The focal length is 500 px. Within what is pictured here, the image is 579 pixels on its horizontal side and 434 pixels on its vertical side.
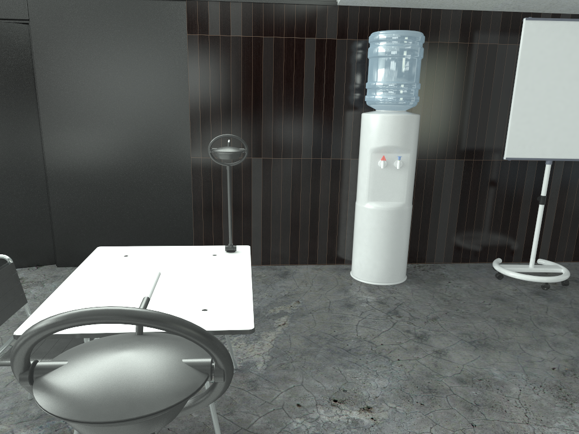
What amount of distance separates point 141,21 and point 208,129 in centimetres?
88

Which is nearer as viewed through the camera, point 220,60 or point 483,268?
point 220,60

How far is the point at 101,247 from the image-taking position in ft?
7.52

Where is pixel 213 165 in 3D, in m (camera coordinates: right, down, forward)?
(-0.58, -0.39, 3.84)

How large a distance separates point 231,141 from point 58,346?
2.23 meters

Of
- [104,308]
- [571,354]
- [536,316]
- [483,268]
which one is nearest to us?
[104,308]

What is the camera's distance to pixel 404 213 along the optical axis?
3.60m

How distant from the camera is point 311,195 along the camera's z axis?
3.97 metres

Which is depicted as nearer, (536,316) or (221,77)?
(536,316)

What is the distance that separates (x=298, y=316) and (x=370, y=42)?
75.5 inches

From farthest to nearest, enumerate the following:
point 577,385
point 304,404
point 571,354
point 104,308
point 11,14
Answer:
1. point 11,14
2. point 571,354
3. point 577,385
4. point 304,404
5. point 104,308

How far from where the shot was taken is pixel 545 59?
11.4 ft

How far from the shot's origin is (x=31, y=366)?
35 centimetres

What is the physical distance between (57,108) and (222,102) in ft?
3.92

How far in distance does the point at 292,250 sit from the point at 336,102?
123 cm

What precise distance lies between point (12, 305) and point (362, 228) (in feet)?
7.76

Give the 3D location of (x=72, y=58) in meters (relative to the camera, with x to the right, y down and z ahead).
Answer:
(-1.55, -1.13, 3.58)

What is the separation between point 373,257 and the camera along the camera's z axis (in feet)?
12.0

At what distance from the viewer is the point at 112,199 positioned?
3.86 m

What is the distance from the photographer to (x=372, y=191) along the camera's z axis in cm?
358

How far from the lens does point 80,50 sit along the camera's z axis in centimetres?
358

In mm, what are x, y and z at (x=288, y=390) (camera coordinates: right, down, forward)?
(-4, 822, 2378)
